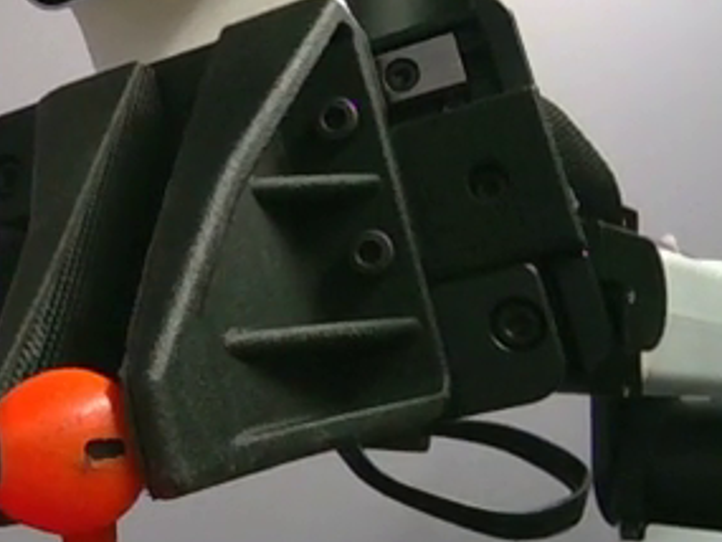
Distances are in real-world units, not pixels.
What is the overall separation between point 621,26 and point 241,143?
69.2 centimetres

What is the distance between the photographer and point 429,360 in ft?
0.51

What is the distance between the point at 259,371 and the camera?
126mm

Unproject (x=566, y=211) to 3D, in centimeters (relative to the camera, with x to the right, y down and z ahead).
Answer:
(2.8, -0.9, 17.2)

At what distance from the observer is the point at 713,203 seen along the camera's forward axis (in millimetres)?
780

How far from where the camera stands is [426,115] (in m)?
0.18

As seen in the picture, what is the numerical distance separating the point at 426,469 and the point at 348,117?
2.120 ft

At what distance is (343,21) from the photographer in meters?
0.16

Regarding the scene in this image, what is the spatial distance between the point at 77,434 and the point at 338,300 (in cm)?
5.9

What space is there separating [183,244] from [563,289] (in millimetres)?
77

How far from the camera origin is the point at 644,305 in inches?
12.28

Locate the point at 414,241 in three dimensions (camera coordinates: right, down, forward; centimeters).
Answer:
(0.7, -0.4, 16.0)

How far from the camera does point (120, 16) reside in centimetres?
18.1

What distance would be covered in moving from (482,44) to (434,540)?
25.02 inches

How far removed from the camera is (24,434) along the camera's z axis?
0.10 metres

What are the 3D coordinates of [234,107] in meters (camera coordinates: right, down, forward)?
(-0.016, -0.021, 0.139)

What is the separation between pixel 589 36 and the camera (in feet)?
2.57
